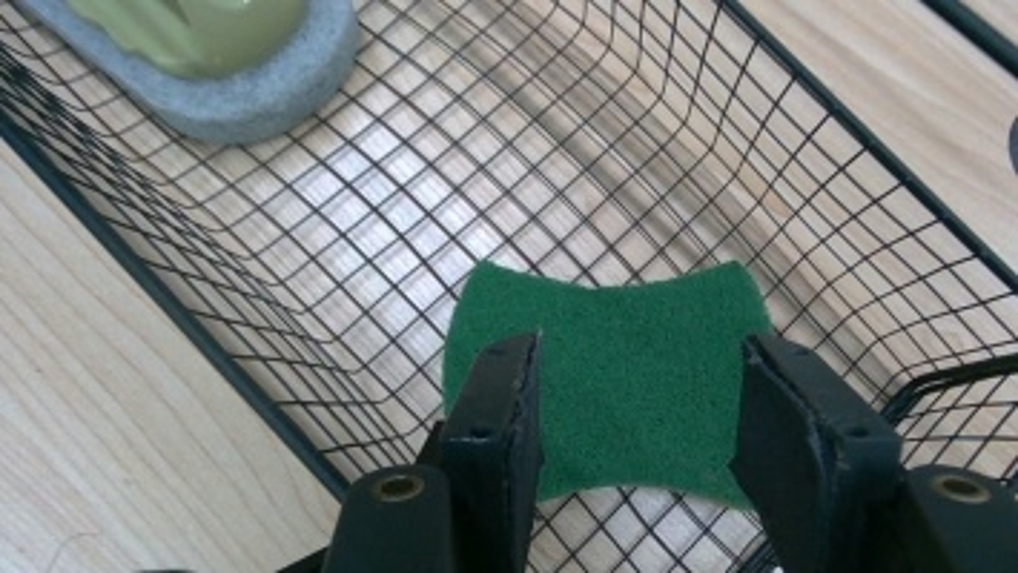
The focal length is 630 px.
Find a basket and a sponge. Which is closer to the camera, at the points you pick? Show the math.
Basket: at (592, 141), depth ≈ 22.6 cm
Sponge: at (643, 342), depth ≈ 18.4 cm
Comparison: 18.4 < 22.6
Closer: sponge
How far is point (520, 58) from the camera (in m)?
0.231
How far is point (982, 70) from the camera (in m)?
0.249
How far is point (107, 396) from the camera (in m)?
0.197
